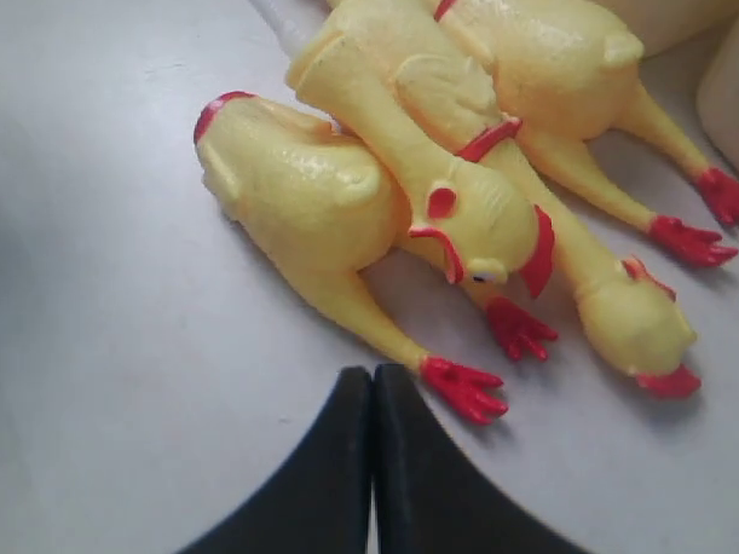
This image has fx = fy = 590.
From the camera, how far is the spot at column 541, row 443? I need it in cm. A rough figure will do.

31 centimetres

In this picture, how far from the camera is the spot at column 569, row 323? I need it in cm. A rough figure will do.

33 centimetres

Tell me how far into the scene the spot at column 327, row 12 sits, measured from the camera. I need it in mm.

421 millimetres

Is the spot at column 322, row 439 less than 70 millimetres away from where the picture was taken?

No

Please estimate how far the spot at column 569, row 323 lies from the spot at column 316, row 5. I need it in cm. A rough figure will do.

28 centimetres

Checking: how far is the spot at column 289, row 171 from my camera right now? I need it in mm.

288 millimetres

